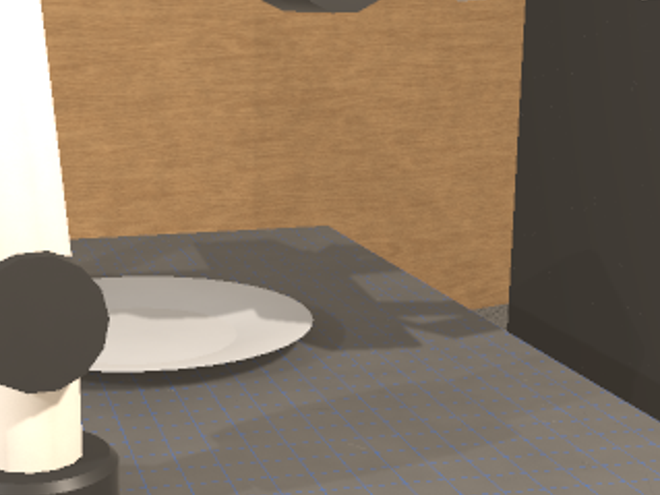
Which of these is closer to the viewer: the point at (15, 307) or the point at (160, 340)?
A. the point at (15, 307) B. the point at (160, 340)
A. the point at (15, 307)
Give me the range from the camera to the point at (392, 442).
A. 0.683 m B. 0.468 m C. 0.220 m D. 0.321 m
A. 0.683 m
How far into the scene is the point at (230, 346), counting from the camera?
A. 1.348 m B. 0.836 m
B. 0.836 m
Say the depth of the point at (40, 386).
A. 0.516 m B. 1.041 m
A. 0.516 m
